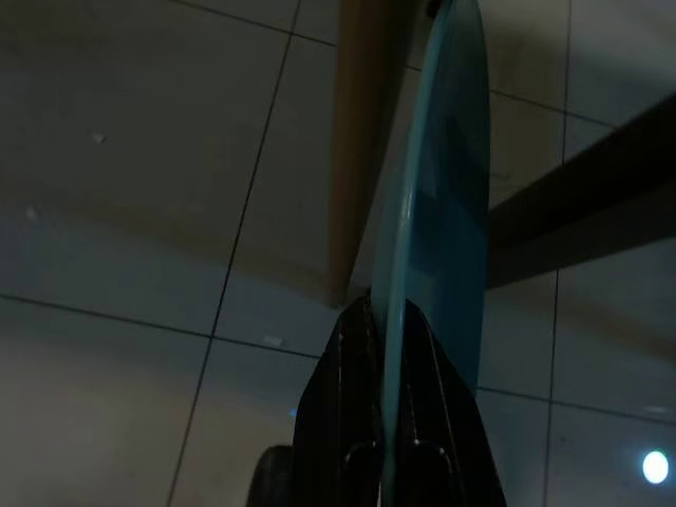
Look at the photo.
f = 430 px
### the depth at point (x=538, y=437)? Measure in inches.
about 28.1 inches

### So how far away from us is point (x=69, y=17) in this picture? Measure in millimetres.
about 852 millimetres

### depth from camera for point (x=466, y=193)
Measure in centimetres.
about 17.9 centimetres

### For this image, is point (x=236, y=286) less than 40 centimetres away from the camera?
nope

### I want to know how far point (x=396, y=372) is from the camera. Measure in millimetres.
about 74 millimetres

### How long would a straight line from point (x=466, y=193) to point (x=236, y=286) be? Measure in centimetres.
about 55.1 centimetres

